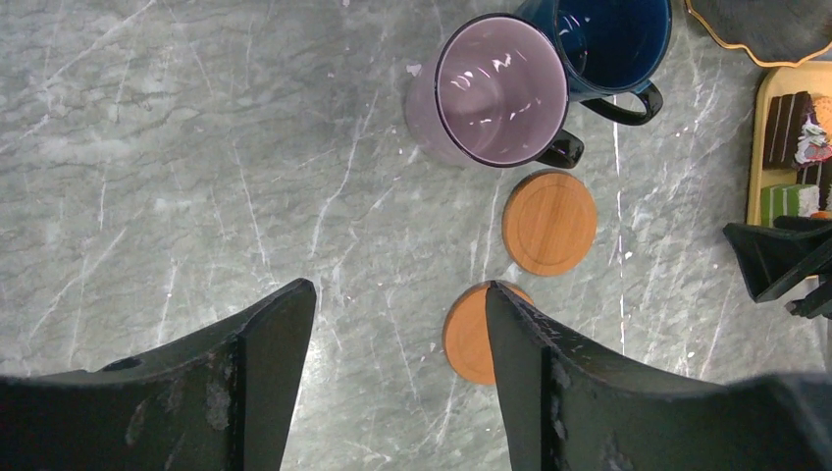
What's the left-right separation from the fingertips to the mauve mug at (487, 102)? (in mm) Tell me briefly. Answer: About 61 mm to the right, I think.
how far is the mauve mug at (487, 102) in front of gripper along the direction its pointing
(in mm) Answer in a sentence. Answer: That'd be 213 mm.
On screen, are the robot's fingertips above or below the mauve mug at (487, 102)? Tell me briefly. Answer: In the frame, the robot's fingertips are below the mauve mug at (487, 102).
